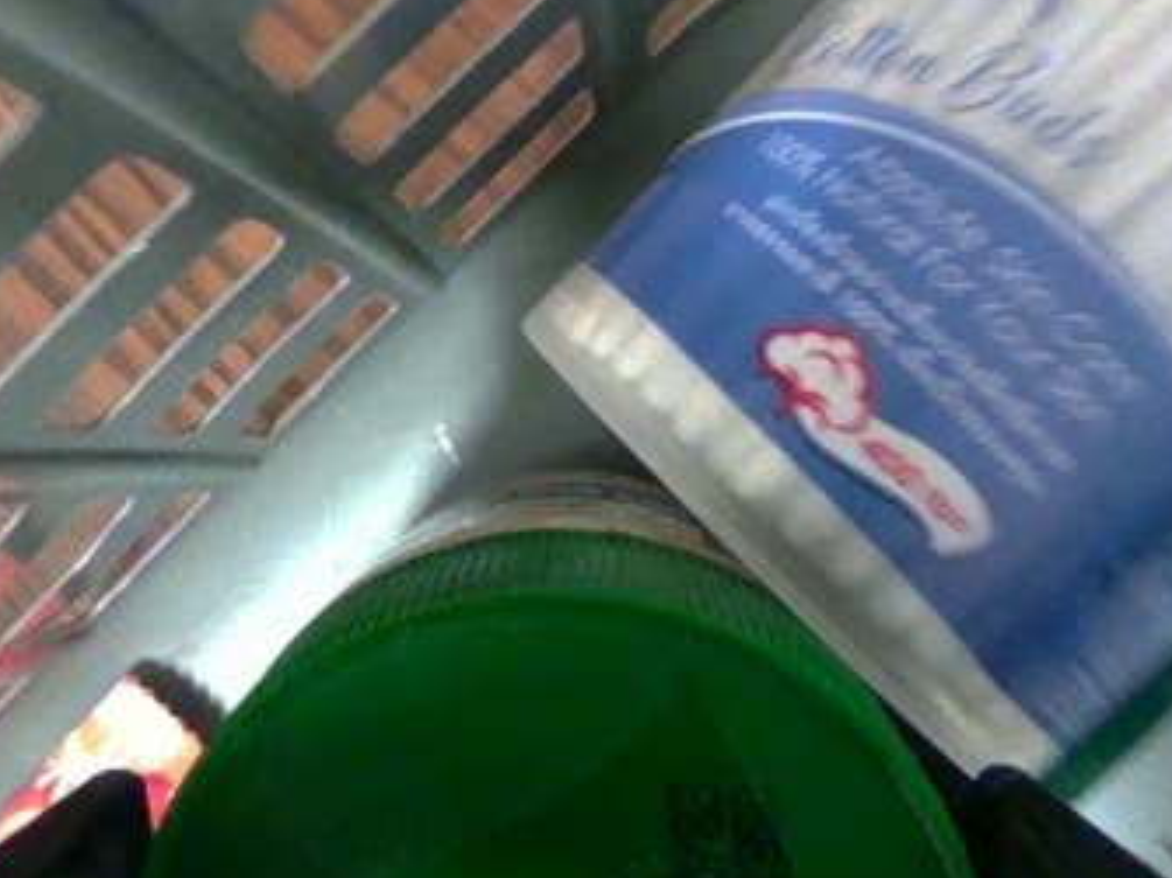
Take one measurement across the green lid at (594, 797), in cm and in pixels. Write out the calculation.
True span ≈ 5.4 cm
Opposite edges: (180, 797), (935, 797)
Span in the image = 935 − 180 = 755 px
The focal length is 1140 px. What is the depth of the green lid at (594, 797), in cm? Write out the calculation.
Depth = focal length × true span / span in the image = 1140 × 5.4 / 755 = 8.2 cm
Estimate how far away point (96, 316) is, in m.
0.09
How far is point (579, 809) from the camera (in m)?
0.08
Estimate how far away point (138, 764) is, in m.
0.17
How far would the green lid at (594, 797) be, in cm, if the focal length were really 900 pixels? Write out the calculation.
Depth = focal length × true span / span in the image = 900 × 5.4 / 755 = 6.4 cm
